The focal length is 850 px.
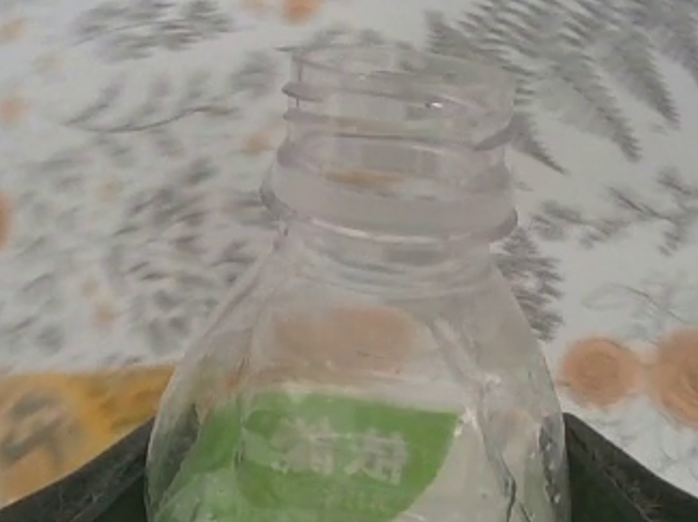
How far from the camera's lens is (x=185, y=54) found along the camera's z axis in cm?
45.0

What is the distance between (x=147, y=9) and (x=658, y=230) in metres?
0.291

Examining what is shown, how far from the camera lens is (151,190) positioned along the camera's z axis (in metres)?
0.455

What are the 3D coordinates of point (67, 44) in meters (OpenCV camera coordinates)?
(-0.158, -0.122, 0.490)

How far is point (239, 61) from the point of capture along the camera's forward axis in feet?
1.423

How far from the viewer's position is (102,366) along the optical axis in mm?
465

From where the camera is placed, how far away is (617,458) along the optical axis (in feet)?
0.378

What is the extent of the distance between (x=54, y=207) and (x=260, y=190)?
13.9cm

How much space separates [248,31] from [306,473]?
1.139ft

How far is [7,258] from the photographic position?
19.82 inches

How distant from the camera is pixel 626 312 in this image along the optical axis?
1.111 feet

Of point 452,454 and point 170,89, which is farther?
point 170,89

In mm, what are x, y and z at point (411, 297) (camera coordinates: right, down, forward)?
(11, 7, 149)

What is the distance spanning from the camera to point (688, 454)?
1.062 ft

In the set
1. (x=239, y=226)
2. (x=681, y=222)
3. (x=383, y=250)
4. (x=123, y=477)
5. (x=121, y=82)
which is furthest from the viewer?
(x=121, y=82)

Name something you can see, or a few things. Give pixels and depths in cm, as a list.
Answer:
- green label [357, 516]: 11.4 cm

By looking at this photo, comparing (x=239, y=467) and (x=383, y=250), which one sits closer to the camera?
(x=239, y=467)

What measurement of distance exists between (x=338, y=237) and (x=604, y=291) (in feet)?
0.729
